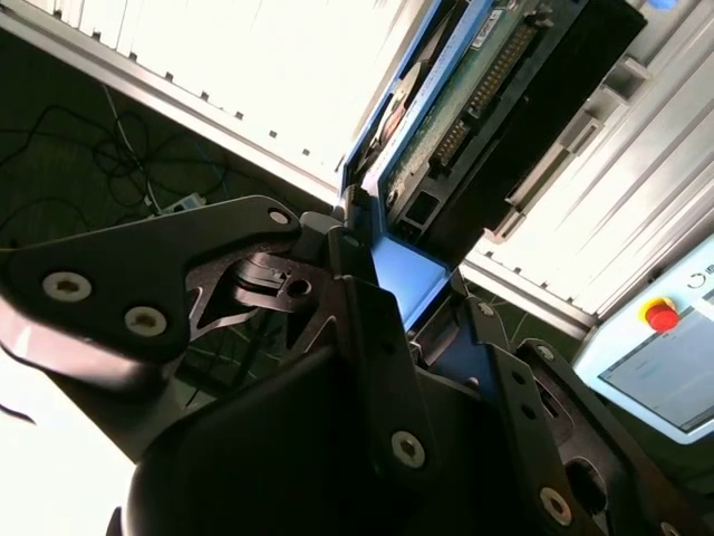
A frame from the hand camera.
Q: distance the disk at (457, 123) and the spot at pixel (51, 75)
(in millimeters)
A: 1571 mm
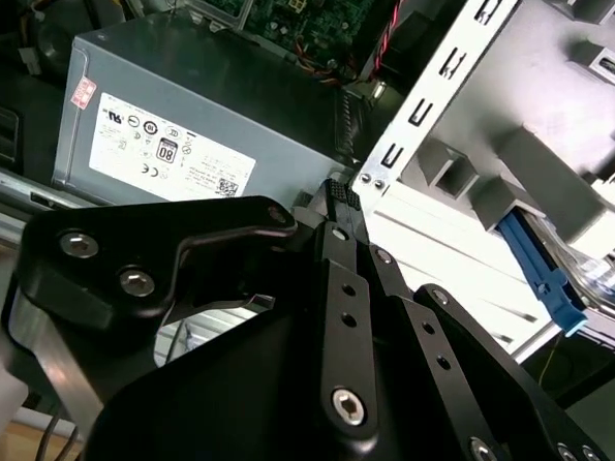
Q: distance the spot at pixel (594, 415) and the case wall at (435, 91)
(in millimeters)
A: 2121 mm
